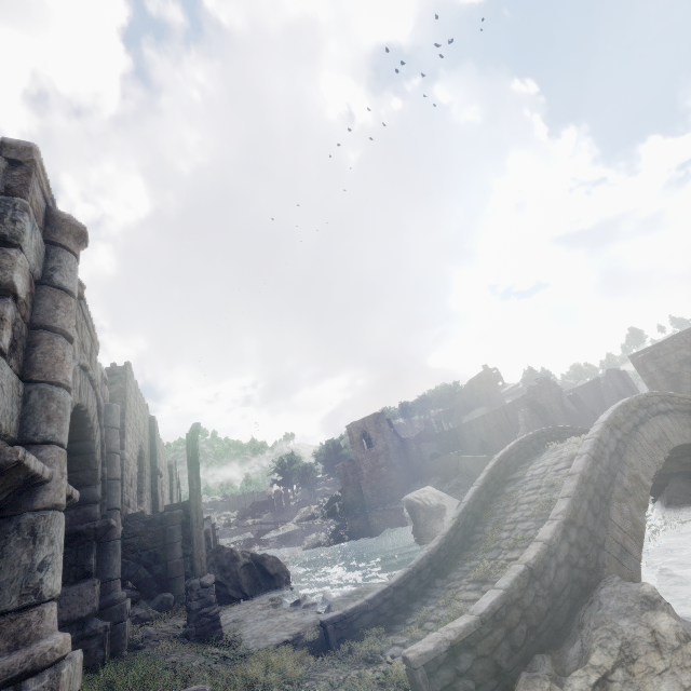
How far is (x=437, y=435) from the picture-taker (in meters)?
52.4

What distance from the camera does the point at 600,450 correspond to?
8.69 meters

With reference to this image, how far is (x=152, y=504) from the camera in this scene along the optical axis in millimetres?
19625

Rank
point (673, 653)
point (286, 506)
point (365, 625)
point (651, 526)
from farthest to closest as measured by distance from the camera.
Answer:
point (286, 506)
point (651, 526)
point (365, 625)
point (673, 653)

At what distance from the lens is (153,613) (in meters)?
9.37

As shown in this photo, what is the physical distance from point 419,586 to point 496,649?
3.92 meters

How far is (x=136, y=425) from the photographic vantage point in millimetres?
16906

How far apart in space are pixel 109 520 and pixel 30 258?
5629mm

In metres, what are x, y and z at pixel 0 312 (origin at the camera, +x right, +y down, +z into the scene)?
(-3.19, -0.30, 3.20)

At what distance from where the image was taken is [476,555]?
913cm

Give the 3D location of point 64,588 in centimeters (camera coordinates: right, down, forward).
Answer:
(-519, 449, 638)

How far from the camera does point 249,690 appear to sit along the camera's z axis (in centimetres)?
478

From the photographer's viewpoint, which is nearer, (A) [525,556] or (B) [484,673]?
(B) [484,673]

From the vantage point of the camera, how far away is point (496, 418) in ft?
148

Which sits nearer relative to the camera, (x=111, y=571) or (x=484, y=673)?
(x=484, y=673)

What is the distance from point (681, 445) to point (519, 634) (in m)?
9.40

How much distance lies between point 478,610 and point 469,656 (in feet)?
2.14

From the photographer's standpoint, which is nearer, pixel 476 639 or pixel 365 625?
pixel 476 639

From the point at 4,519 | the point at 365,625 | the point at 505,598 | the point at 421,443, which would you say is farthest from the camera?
the point at 421,443

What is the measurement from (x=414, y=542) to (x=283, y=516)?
48.8 meters

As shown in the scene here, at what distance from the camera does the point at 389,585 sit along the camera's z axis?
879 cm

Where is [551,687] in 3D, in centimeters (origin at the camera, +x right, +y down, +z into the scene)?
(278, 462, 468)

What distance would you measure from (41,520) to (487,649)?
6308 mm
